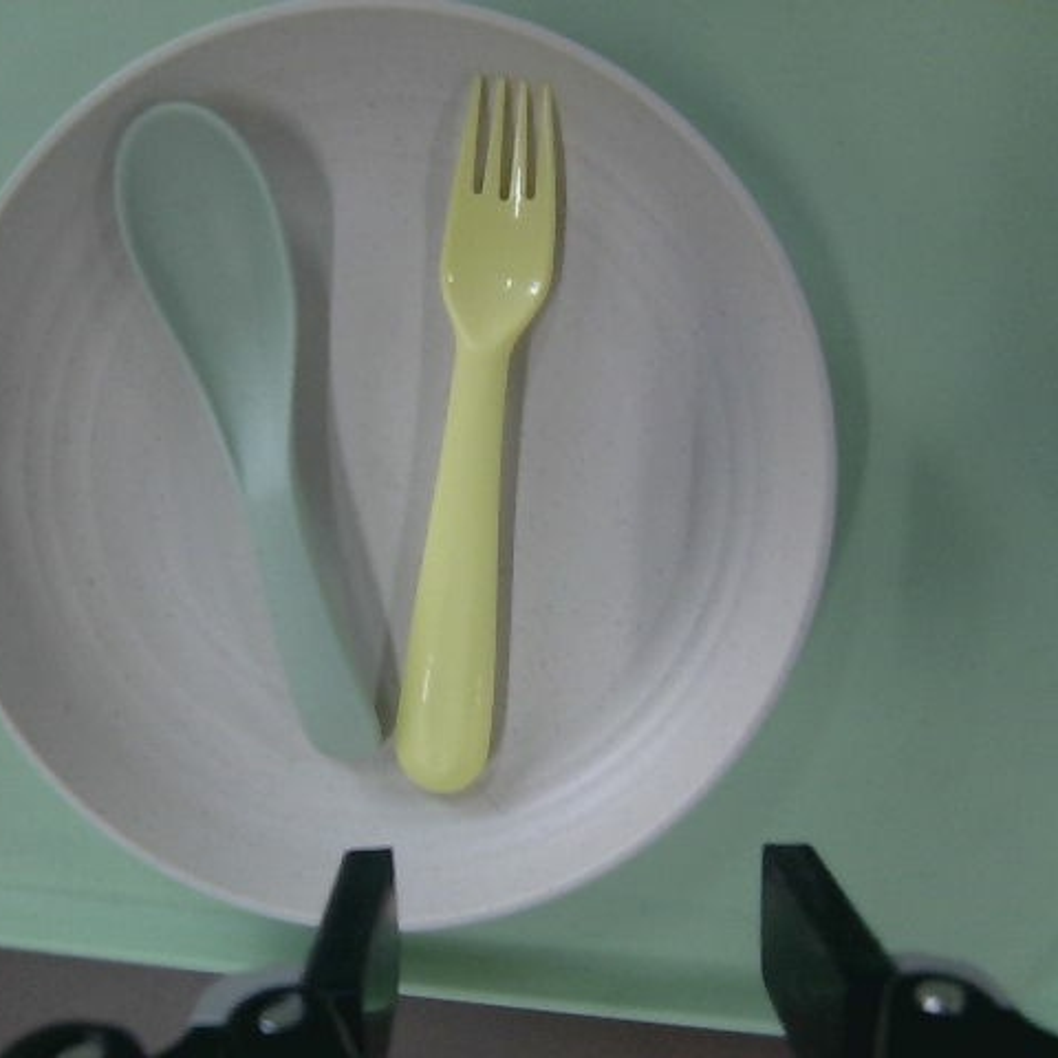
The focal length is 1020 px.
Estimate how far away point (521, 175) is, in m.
0.231
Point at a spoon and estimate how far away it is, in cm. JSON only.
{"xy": [199, 221], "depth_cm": 23.1}
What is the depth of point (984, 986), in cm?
11.2
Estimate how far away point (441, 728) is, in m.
0.239
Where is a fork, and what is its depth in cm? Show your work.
Location: (499, 243)
Edge pixels: (445, 793), (515, 82)
Apparent size = √((515 − 445)² + (793 − 82)²) = 714 px
Real size ≈ 16.2 cm
Depth = focal length × real size ÷ apparent size = 1020 × 16.2 ÷ 714 = 23.1 cm
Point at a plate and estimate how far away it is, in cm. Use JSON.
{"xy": [668, 463], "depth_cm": 23.9}
